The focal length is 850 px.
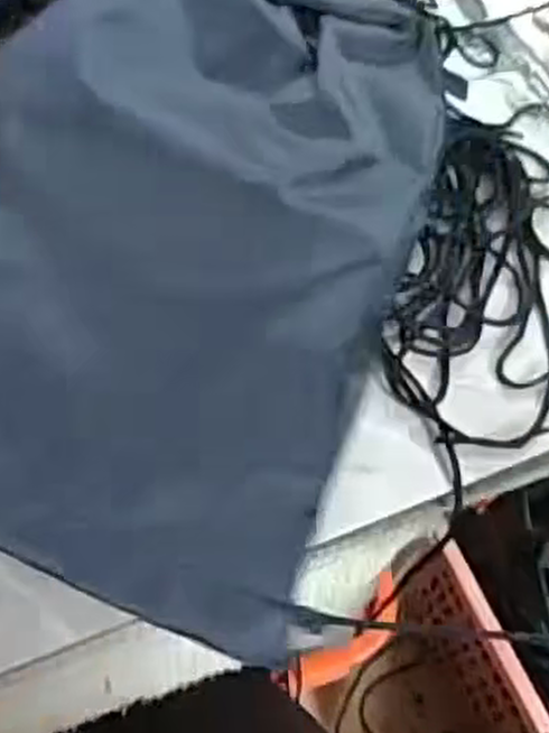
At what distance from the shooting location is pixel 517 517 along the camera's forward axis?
0.883 m

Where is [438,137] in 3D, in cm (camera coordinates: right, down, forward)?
(9.5, -13.8, 51.5)

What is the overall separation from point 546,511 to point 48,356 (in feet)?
2.081

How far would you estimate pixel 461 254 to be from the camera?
0.530 m

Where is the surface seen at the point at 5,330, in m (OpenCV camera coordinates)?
(-0.125, -0.017, 0.378)

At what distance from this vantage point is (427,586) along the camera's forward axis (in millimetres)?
1036

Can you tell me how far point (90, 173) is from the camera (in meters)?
0.409

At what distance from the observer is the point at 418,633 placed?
3.426 ft

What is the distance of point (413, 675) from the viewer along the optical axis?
105.5 centimetres

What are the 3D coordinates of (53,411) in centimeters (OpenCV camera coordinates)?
(-10.0, 2.0, 37.1)

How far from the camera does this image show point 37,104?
422 mm

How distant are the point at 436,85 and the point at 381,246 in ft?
0.471

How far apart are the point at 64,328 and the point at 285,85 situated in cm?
21.1

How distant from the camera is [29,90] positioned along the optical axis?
427 mm

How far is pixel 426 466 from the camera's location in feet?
1.539
